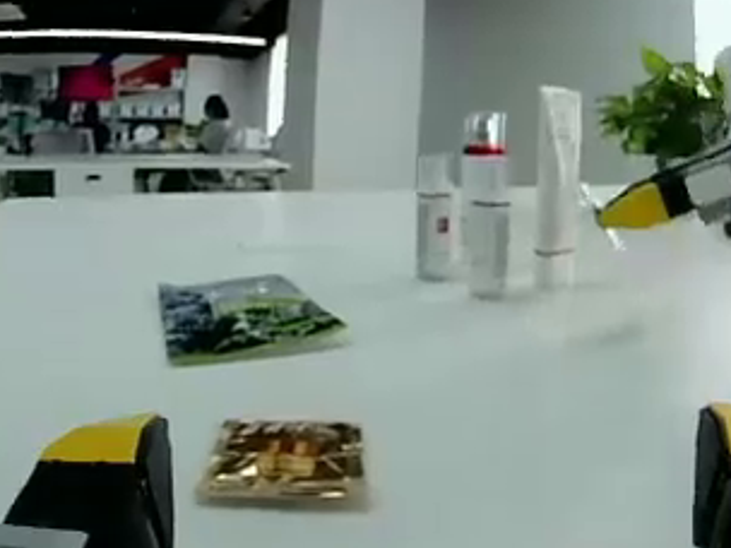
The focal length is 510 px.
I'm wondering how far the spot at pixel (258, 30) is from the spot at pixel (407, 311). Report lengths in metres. Looks like 5.27 m.
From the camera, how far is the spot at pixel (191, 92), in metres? Roughly 4.90 m.
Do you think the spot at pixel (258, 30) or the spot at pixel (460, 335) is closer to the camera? Going with the spot at pixel (460, 335).
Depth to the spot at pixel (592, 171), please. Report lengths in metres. It's 2.66 m away.
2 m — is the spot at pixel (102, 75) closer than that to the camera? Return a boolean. false
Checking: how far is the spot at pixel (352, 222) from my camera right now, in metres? 0.82 m from the camera.
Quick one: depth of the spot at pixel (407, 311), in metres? Close to 0.41 m.
